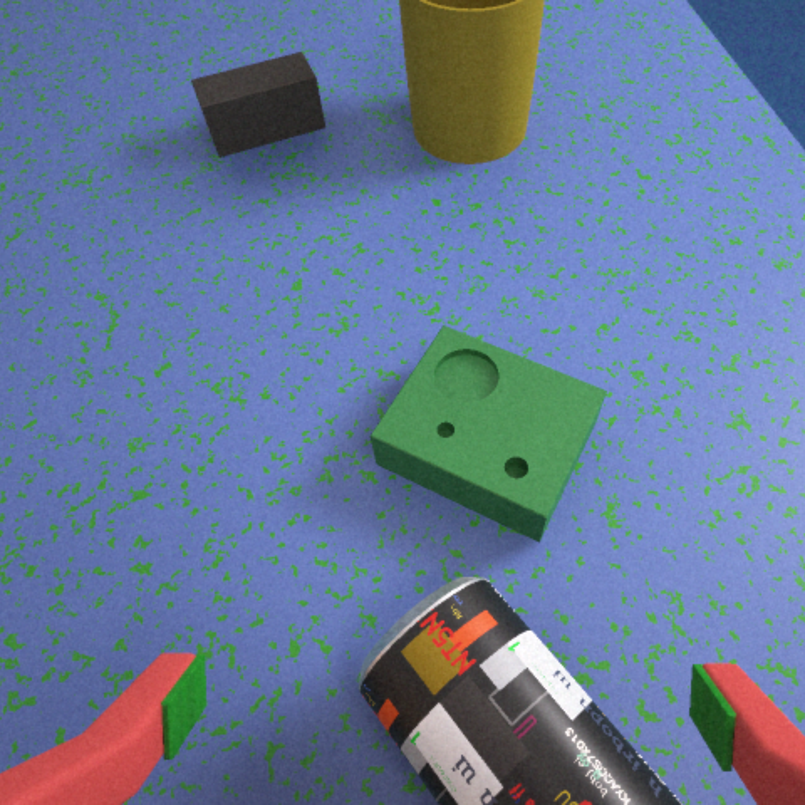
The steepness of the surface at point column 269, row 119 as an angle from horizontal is 90°.
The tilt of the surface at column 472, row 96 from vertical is 2°.
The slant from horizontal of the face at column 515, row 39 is 89°.
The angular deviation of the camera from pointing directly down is 32°.
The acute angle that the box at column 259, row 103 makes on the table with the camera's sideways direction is 21°.
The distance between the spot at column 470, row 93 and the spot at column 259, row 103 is 5 in.
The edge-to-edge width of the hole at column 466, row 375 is 1 in.
